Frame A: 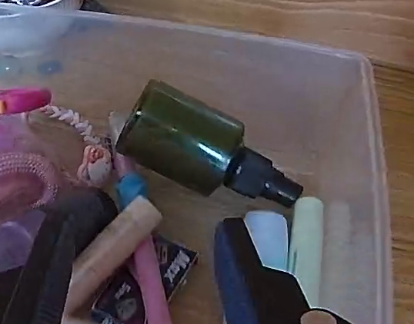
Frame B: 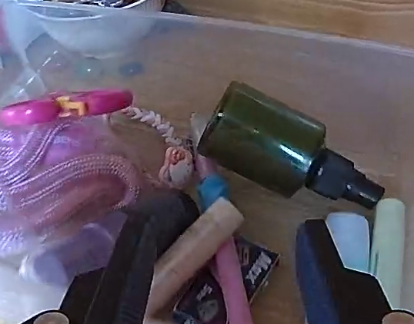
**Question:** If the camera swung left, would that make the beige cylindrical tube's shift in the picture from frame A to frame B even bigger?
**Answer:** yes

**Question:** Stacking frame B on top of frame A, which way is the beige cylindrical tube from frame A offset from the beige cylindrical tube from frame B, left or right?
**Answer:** left

